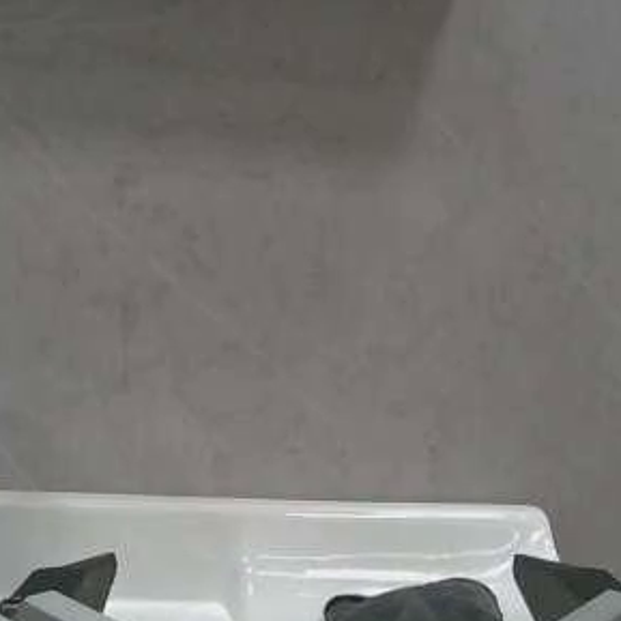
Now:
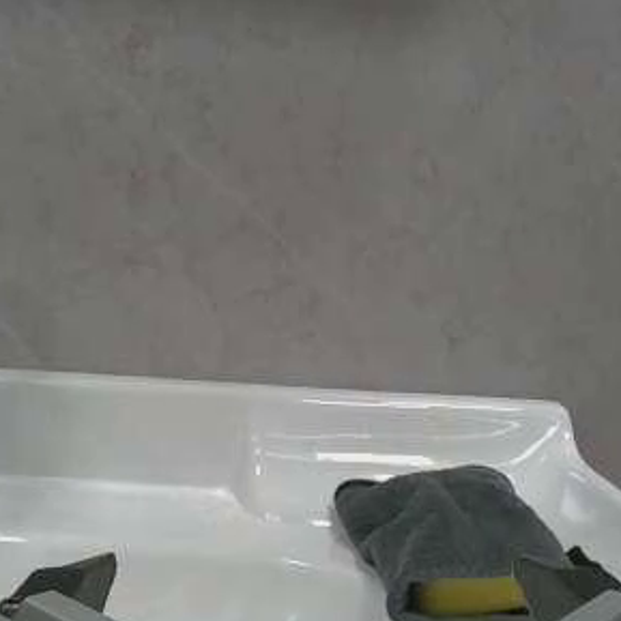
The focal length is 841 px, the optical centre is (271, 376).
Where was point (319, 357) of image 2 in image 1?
[305, 470]
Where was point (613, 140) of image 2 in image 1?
[579, 257]
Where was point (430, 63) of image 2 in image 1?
[403, 191]
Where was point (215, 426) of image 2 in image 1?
[207, 542]
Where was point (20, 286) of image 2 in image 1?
[16, 411]
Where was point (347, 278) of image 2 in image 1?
[330, 394]
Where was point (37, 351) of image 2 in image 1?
[33, 472]
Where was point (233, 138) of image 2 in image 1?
[218, 266]
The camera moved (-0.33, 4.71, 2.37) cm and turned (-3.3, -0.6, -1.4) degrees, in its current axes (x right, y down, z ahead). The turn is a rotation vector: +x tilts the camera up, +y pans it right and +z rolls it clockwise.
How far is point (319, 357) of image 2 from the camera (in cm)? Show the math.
Match in image 1: (305, 470)
Lens distortion: small
Without the rotation = (305, 470) rotated by (3.3, 0.6, 1.4) degrees = (312, 422)
Shift in y = 422 - 357 = 65 px
Pixels from centre = 422 - 376 = 46 px
Depth = (focal length · move down - pixels from centre · move ahead) / shift = (841 · 4.71 - 46 · 2.37) / 65 = (3961.11 - 109.02) / 65 = 3852.09 / 65 = 59.3 cm
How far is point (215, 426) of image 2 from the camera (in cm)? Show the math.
Match in image 1: (207, 542)
Lens distortion: small
Without the rotation = (207, 542) rotated by (3.3, 0.6, 1.4) degrees = (213, 491)
Shift in y = 491 - 426 = 65 px
Pixels from centre = 491 - 376 = 115 px
Depth = (focal length · move down - pixels from centre · move ahead) / shift = (841 · 4.71 - 115 · 2.37) / 65 = (3961.11 - 272.55) / 65 = 3688.56 / 65 = 56.7 cm
